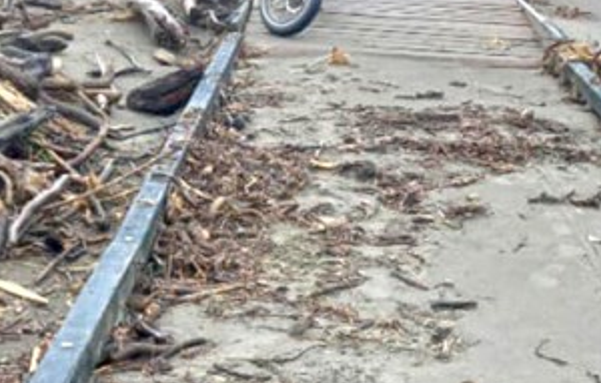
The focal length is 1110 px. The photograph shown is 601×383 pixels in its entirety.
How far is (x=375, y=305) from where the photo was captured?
14.3ft

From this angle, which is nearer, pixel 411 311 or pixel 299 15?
pixel 411 311

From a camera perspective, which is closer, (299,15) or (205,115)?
(205,115)

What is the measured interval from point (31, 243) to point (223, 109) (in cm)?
201

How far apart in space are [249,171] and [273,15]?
3.33 m

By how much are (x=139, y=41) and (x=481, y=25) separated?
9.92 ft

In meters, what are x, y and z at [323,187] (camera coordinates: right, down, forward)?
(0.12, -0.02, 5.62)

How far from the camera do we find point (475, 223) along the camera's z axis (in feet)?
17.3

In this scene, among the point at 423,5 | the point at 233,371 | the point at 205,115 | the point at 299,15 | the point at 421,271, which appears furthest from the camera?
the point at 423,5

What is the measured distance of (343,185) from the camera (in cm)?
567

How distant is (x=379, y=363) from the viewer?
3.90m

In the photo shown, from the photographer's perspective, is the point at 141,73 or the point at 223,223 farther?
the point at 141,73

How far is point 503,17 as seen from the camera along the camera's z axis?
10079 mm

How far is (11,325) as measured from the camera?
14.3 feet

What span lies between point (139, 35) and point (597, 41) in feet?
17.3

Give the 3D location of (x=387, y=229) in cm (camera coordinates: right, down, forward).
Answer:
(40, 17, 512)

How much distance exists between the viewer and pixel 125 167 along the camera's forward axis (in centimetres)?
618

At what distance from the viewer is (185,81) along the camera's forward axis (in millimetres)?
7464

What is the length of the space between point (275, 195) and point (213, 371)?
179 centimetres

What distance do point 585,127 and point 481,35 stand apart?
2.58m

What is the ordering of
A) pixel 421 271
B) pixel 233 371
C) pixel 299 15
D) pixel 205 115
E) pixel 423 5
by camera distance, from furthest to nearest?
pixel 423 5
pixel 299 15
pixel 205 115
pixel 421 271
pixel 233 371

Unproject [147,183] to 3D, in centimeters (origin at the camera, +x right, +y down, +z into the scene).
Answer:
(-70, -4, 506)

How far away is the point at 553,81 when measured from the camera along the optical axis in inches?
317
